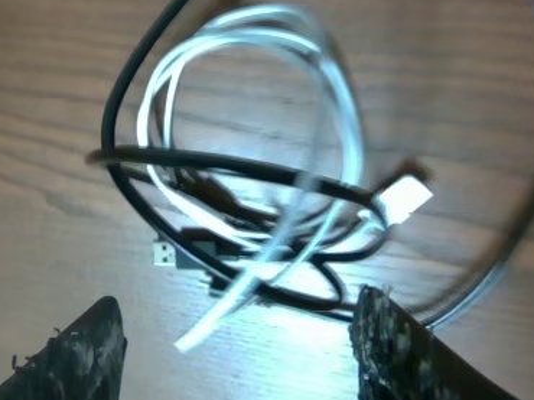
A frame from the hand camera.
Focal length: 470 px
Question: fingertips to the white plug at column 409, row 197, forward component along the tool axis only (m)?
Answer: 0.098

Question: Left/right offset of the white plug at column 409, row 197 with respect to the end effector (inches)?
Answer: right: 2.9

